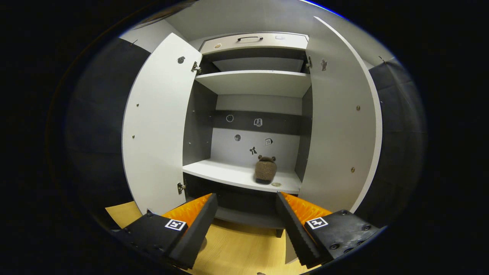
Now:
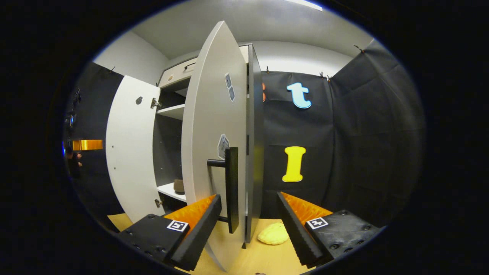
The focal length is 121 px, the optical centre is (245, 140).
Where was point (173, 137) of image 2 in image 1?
[206, 110]
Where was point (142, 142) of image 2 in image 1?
[175, 107]
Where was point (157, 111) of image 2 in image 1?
[197, 76]
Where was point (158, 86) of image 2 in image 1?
[200, 52]
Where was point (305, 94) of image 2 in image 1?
hidden
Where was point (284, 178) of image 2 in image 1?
hidden
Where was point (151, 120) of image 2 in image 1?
[189, 83]
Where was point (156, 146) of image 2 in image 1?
[188, 116]
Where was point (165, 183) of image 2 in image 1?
[191, 163]
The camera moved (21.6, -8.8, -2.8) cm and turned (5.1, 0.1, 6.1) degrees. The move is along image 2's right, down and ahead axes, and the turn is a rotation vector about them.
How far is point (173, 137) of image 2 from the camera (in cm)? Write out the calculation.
Match in image 1: (206, 110)
Lens distortion: too large to triangulate
Estimated depth ≈ 65.4 cm
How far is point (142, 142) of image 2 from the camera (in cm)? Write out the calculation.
Match in image 1: (175, 107)
Lens distortion: too large to triangulate
Estimated depth ≈ 42.4 cm
